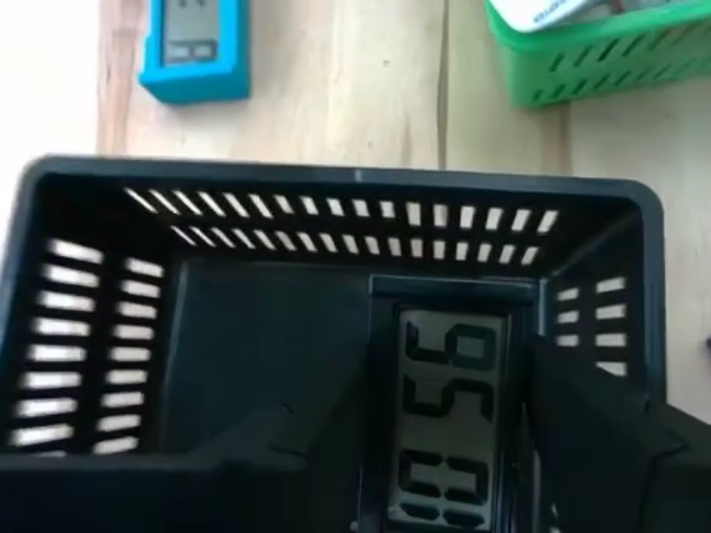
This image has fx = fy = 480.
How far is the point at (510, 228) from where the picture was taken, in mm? roughly 124mm
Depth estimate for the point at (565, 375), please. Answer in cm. roughly 7.9cm
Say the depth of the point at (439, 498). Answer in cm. roughly 9.1cm
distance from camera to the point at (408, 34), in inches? roughly 6.9in
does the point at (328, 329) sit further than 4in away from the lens yes
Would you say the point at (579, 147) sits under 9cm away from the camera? no
